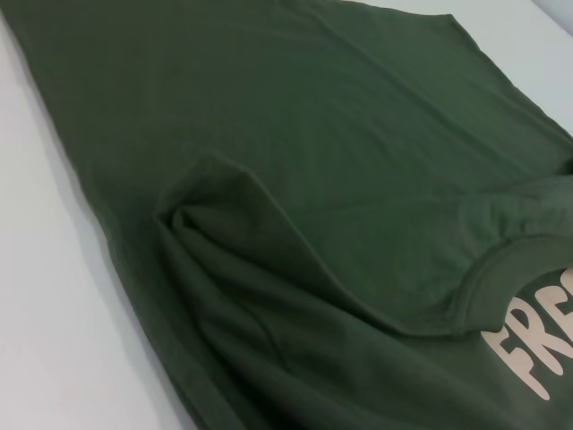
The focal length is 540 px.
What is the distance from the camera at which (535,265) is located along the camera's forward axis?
1.161ft

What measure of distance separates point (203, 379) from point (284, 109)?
0.688 feet

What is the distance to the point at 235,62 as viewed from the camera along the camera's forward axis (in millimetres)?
383

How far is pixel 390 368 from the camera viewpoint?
0.241 meters

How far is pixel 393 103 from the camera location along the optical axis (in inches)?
17.27

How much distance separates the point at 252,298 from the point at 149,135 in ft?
0.374

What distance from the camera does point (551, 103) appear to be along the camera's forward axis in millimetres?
590

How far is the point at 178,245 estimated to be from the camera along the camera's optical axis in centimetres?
24.6

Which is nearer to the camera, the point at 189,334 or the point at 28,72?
the point at 189,334

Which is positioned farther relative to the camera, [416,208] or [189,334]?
[416,208]

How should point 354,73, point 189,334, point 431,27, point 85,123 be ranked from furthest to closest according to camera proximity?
point 431,27
point 354,73
point 85,123
point 189,334

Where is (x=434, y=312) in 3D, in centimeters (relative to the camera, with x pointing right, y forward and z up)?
(8.1, 28.8, -5.0)

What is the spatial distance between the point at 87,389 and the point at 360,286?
0.139 m

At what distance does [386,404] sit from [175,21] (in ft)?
0.958

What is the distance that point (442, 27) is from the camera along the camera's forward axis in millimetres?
608

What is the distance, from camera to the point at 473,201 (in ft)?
1.225

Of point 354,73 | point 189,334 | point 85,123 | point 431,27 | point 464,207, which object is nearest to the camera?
point 189,334

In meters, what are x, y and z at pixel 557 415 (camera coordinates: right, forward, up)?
(0.138, 0.275, -0.099)

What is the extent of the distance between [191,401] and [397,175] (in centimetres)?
22.0

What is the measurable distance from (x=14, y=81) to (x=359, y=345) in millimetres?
219

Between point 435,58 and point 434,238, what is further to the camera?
point 435,58

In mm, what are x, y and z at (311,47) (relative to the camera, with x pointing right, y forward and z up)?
(25, 447, 139)

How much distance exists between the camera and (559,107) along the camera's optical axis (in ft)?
1.934
